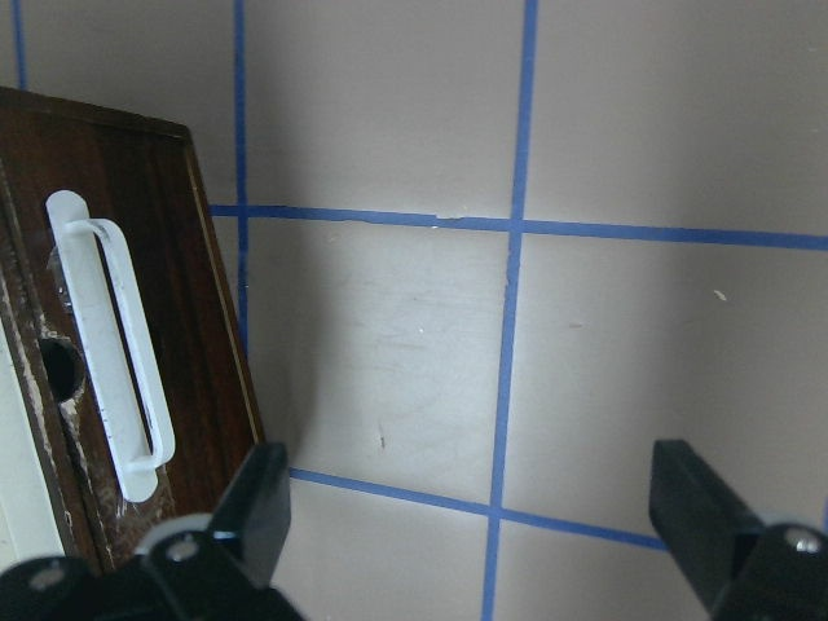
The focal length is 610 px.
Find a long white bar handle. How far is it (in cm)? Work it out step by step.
Position in the image: (75, 232)
Endpoints: (79, 195), (153, 490)
Span in pixels = √((153 - 79)² + (490 - 195)²) = 304 px
Physical span ≈ 19.9 cm
Distance from the camera = focal length · physical span / span in pixels = 610 · 19.9 / 304 = 39.9 cm
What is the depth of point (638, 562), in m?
0.474
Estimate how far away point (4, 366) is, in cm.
34.1
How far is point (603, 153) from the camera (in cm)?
43.0
